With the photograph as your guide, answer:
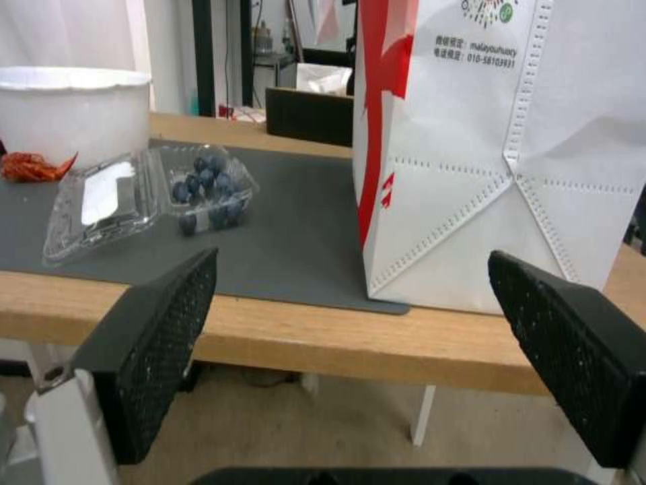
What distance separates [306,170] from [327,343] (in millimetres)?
355

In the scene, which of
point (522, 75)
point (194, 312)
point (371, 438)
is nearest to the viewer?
point (194, 312)

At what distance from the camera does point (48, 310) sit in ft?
0.78

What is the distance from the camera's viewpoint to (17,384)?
3.748 feet

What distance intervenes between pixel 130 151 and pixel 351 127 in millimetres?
409

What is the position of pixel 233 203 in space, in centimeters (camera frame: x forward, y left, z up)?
(35.9, 9.7, 3.6)

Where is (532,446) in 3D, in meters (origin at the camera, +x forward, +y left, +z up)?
(1.133, -0.744, -0.528)

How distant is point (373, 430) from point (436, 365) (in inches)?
39.43

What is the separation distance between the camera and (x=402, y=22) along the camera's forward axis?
7.92 inches

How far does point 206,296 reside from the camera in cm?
11.1

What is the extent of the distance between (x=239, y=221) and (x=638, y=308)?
41.9cm

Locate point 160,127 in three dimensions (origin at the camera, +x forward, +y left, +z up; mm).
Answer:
(708, 351, 194)

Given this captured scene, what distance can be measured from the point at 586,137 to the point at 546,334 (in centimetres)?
18.0

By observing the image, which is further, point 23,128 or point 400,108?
point 23,128

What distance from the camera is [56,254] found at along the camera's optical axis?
0.954 feet

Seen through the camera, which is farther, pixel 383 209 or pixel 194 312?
pixel 383 209

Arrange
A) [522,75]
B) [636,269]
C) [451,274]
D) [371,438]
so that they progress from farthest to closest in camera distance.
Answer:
[371,438] → [636,269] → [451,274] → [522,75]

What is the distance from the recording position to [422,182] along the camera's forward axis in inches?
8.94

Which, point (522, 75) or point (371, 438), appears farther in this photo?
point (371, 438)

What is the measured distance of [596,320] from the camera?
0.08 metres

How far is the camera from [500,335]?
24.3 cm

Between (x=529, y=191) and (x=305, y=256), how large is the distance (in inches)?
7.57

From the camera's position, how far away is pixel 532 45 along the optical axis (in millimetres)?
197
